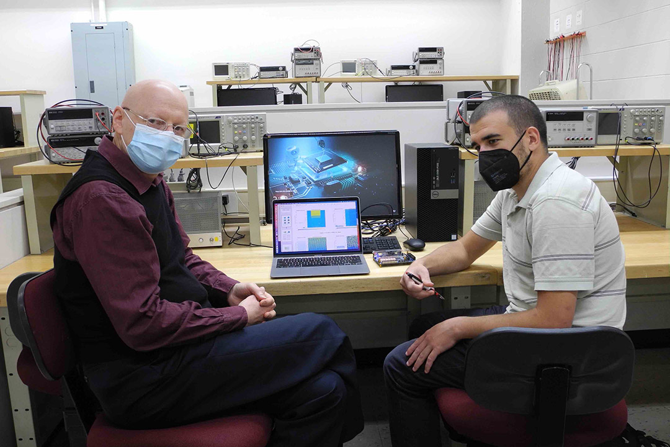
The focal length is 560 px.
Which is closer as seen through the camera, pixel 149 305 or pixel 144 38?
pixel 149 305

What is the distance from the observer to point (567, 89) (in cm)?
336

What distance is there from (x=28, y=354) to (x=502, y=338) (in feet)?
4.12

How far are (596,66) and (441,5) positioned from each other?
2227 millimetres

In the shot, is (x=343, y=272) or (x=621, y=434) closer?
(x=621, y=434)

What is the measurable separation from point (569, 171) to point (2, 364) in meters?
1.81

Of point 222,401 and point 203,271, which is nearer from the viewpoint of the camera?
point 222,401

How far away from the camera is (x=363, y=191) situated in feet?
7.48

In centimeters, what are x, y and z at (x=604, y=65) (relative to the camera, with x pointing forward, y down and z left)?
(516, -146, -250)

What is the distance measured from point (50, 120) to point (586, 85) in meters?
5.03

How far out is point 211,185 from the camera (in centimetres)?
261

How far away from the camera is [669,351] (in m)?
2.69

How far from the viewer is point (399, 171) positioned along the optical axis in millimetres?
2271

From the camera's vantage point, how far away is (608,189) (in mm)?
2734

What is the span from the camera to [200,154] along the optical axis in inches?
87.8

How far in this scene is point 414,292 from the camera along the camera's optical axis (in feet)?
5.54

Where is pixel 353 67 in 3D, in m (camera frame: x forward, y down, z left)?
(6.12, -1.71, -0.20)

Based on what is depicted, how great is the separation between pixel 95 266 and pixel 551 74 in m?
5.87

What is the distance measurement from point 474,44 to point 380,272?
579 centimetres

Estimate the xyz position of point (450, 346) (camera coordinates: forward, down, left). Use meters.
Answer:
(1.46, 0.32, -0.30)

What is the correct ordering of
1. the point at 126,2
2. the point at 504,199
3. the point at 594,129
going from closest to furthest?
the point at 504,199 → the point at 594,129 → the point at 126,2

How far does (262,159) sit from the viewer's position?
2.16 m

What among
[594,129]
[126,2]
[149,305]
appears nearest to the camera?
[149,305]
